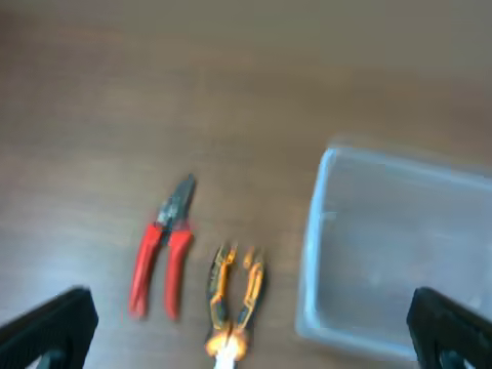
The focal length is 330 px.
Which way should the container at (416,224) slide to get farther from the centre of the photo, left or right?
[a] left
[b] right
b

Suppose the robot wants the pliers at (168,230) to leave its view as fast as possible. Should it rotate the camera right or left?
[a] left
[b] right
b

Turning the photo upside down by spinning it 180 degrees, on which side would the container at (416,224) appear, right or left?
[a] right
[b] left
b

